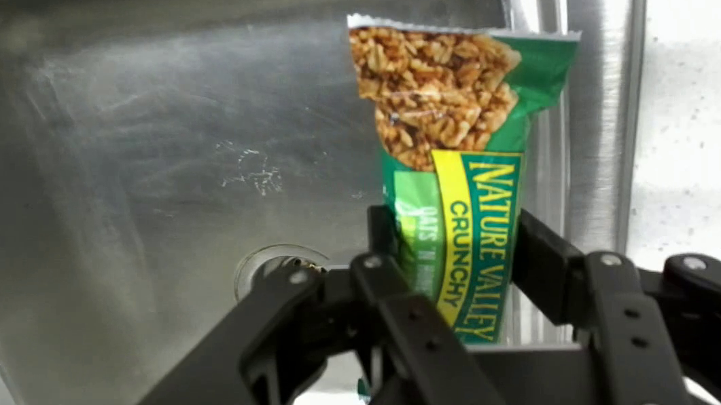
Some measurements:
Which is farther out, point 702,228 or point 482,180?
Point 702,228.
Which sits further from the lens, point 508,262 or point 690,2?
Point 690,2.
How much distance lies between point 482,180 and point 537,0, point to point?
Around 100 mm.
